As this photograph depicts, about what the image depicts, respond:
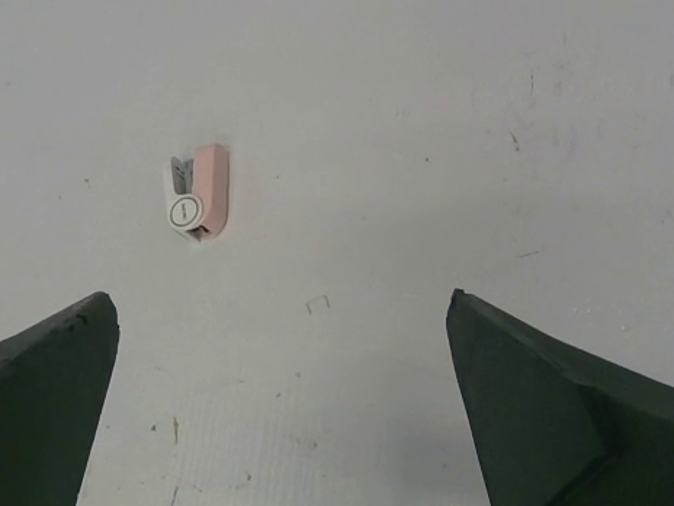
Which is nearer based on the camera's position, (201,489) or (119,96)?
(201,489)

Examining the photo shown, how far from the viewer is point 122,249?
1.311 ft

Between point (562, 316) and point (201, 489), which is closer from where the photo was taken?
point (562, 316)

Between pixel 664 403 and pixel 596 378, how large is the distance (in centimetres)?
1.2

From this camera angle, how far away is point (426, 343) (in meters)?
0.311

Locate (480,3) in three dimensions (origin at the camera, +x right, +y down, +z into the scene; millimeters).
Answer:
(93, -162, 370)

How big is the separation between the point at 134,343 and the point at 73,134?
8.00 inches

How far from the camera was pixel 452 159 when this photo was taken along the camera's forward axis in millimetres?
341

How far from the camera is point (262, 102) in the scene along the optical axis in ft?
1.318

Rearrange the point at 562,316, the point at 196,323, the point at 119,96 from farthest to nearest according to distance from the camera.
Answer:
the point at 119,96, the point at 196,323, the point at 562,316

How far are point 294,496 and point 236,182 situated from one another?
7.98 inches

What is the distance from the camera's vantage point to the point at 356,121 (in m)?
0.371

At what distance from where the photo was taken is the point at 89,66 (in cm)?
48.0

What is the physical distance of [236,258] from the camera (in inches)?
14.44

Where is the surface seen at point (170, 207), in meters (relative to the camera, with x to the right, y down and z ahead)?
(-0.109, -0.030, 0.363)

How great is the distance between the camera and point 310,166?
37.1 centimetres

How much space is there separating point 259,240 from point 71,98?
0.813 ft

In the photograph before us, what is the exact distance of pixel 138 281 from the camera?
0.385m

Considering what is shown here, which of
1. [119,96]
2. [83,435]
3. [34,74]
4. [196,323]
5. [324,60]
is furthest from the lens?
[34,74]

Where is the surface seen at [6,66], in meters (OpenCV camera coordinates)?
(-0.325, -0.184, 0.522)

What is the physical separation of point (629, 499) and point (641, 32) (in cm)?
32.7

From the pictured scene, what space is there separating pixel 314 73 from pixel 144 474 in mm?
286

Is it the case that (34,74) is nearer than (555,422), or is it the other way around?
(555,422)
